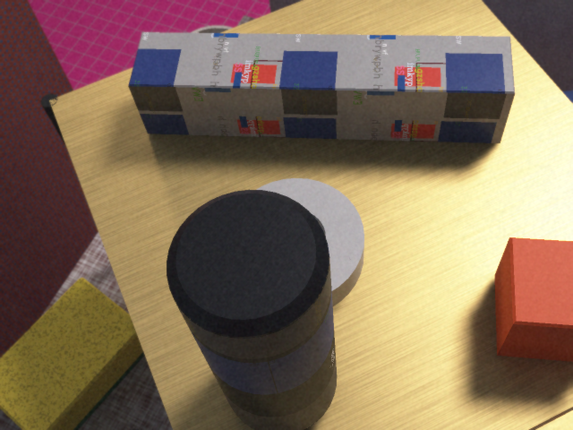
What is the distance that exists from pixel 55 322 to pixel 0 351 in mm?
693

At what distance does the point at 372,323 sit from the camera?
14.05 inches

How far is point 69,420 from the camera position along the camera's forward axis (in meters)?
0.534

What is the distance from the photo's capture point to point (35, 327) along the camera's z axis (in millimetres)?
558

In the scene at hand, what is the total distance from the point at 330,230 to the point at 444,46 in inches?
4.62

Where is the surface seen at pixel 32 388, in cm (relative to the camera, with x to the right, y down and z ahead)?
(-18.7, 12.8, 53.4)

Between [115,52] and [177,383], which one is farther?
[115,52]

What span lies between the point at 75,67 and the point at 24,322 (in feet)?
3.011

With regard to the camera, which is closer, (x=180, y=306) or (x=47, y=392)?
(x=180, y=306)

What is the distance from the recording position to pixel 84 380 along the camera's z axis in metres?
0.534

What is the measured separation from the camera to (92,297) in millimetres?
567

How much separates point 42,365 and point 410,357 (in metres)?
0.314

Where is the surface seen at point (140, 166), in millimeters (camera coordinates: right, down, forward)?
(-84, -28, 416)

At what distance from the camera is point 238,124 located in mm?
410

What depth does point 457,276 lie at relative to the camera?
366 mm

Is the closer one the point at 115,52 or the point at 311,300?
the point at 311,300

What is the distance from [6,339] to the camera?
3.865ft
